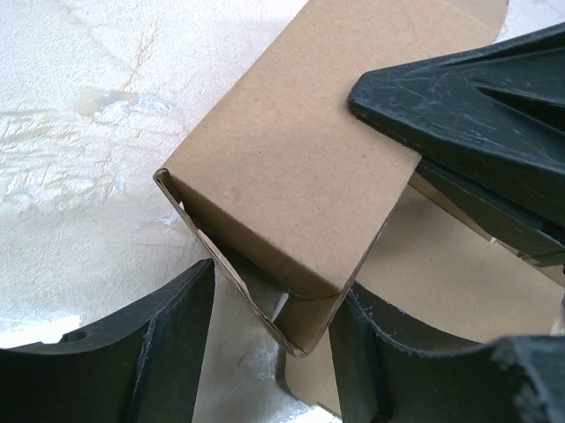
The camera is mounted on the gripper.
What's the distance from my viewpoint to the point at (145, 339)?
7.5 centimeters
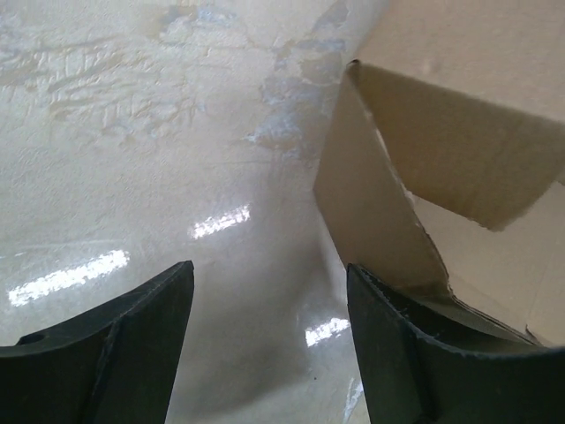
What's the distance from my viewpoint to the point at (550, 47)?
8.4 centimeters
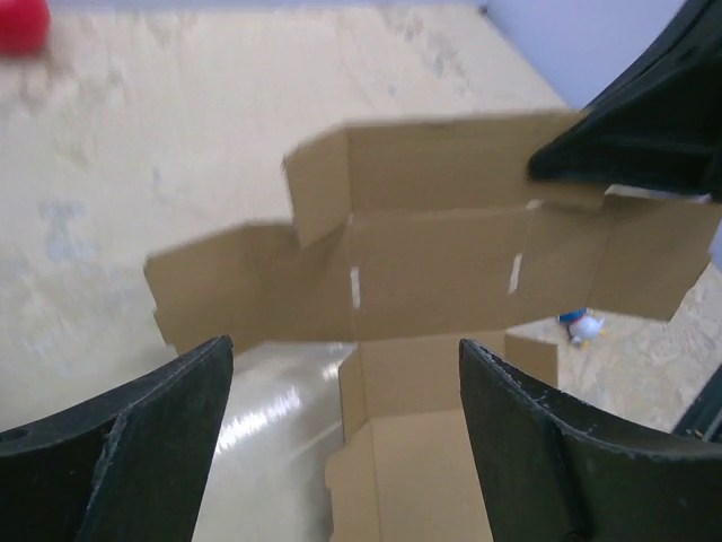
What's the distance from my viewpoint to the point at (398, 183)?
23.7 centimeters
